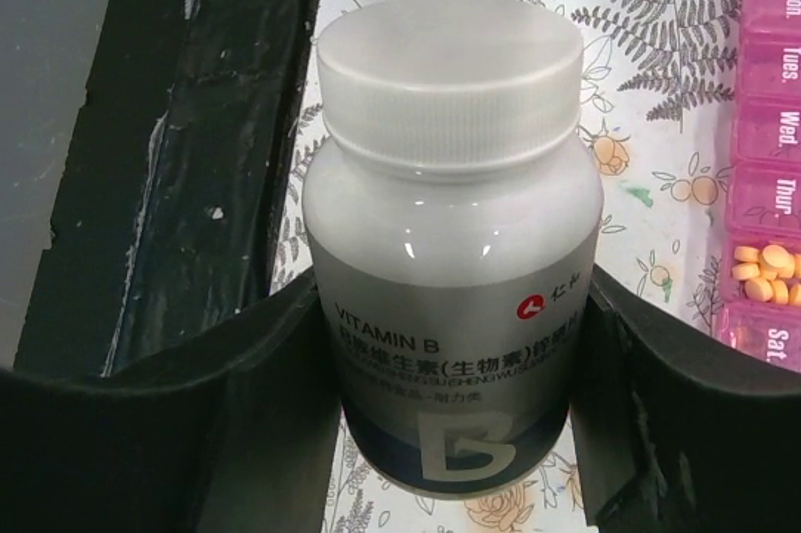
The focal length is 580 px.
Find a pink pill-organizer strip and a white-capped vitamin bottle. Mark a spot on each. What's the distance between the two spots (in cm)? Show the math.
Pink pill-organizer strip: at (789, 83), depth ≈ 23.6 cm
White-capped vitamin bottle: at (454, 197), depth ≈ 8.0 cm
Difference across the image ≈ 14.2 cm
Depth difference = 23.6 - 8.0 = 15.6 cm
Distance = sqrt(difference across the image^2 + depth difference^2) = sqrt(14.2^2 + 15.6^2) = 21.1 cm
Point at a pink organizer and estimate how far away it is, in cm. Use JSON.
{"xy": [785, 340], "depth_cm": 21.3}
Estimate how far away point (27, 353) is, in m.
0.29
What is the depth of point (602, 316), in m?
0.10
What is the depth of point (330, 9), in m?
0.31
